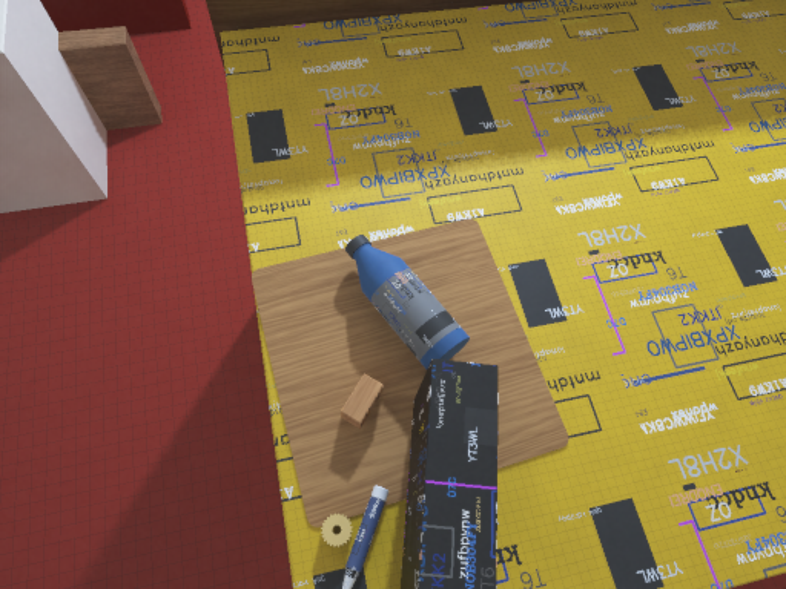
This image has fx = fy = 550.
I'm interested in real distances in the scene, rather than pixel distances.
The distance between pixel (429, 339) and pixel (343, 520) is 8 inches.
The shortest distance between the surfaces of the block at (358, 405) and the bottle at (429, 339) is 2 inches.
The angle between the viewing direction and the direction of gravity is 24°.
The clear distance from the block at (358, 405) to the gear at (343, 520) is 4 inches.
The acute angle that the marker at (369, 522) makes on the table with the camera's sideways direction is 70°.
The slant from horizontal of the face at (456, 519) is 0°.
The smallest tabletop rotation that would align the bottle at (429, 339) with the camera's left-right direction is 52°.
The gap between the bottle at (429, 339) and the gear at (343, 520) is 7 inches.
